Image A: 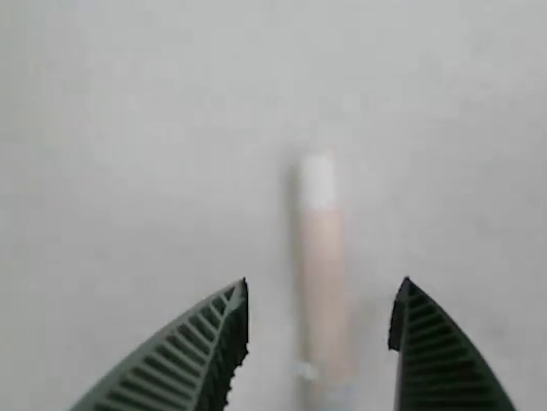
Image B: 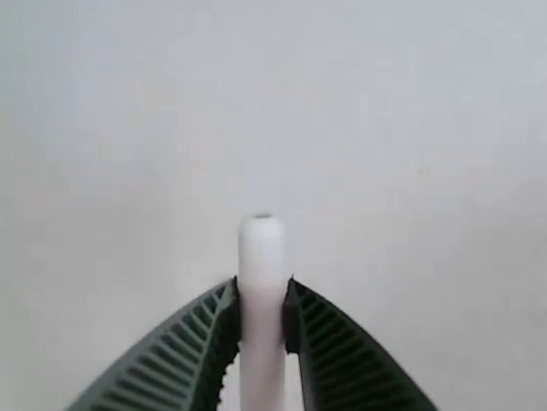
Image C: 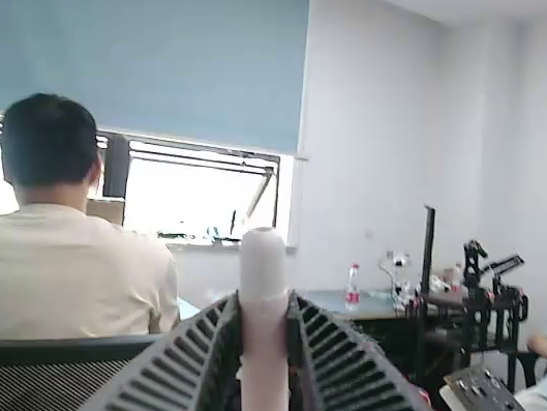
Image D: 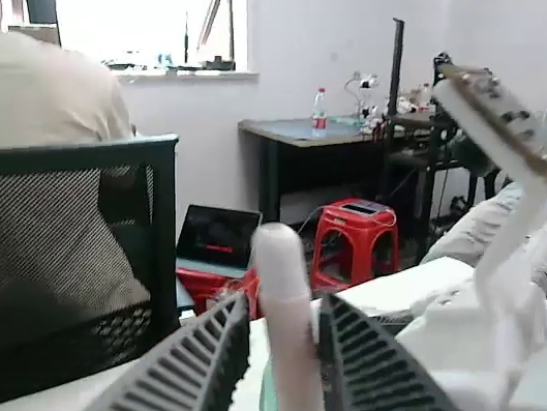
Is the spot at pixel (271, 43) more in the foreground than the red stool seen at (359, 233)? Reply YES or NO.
NO
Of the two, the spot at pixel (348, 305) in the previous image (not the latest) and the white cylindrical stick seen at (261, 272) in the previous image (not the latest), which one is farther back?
the spot at pixel (348, 305) in the previous image (not the latest)
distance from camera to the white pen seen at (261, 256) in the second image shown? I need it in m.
around 0.130 meters
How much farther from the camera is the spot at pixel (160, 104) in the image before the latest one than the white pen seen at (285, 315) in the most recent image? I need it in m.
2.103 meters
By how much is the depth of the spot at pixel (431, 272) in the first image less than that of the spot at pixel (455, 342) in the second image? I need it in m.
0.057 meters
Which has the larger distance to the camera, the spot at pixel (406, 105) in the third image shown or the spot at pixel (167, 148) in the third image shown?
the spot at pixel (406, 105) in the third image shown
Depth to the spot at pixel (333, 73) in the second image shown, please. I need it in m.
around 0.218 meters
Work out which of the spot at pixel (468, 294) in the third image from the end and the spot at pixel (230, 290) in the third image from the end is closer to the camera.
the spot at pixel (230, 290) in the third image from the end
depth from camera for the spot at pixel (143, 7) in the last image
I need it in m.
around 2.210 meters
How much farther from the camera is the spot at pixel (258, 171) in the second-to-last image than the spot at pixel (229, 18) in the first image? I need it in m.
2.434 meters
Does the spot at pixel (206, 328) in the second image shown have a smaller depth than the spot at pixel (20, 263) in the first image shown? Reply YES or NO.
YES
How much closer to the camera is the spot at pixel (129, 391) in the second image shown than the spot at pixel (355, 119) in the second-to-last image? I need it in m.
2.741 meters
